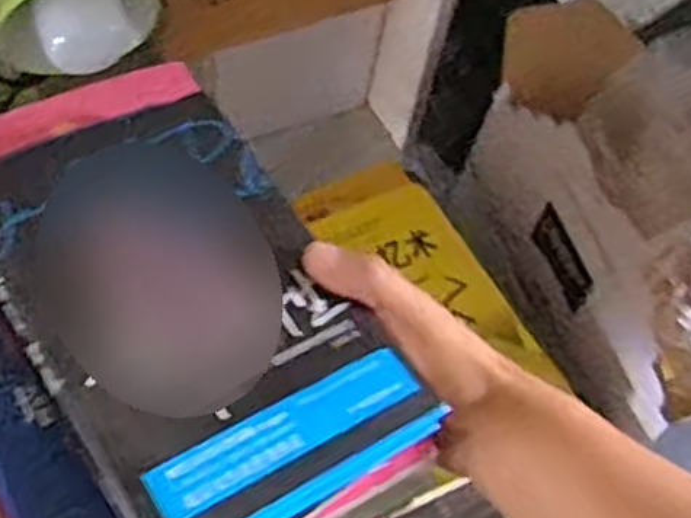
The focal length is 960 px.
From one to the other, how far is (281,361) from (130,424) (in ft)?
0.247

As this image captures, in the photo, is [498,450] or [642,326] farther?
[642,326]

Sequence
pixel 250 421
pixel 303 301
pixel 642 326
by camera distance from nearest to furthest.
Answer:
pixel 250 421 < pixel 303 301 < pixel 642 326

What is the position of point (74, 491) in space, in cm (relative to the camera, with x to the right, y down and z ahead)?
(-10.5, 8.9, 37.3)

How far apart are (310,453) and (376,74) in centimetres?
55.6

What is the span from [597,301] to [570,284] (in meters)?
0.033

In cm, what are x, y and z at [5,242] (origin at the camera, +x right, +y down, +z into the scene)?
(-14.4, -0.6, 39.2)

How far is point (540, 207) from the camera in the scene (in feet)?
2.406

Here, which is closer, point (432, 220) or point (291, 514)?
point (291, 514)

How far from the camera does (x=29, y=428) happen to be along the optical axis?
377 millimetres

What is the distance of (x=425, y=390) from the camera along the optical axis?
1.324 feet

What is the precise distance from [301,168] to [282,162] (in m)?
0.020

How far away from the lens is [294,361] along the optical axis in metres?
0.408

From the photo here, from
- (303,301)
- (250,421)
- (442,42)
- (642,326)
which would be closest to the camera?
(250,421)

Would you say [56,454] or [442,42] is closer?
[56,454]

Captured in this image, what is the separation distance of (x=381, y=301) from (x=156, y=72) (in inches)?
7.71

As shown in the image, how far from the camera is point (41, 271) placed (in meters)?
0.380

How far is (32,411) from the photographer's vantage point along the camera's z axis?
1.252 ft

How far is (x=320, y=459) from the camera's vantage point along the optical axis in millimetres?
381

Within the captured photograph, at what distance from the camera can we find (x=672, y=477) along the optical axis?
419mm

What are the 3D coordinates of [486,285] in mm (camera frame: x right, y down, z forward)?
(94, 16, 685)

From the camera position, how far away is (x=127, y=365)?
381 millimetres

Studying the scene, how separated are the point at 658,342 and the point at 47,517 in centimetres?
41.5
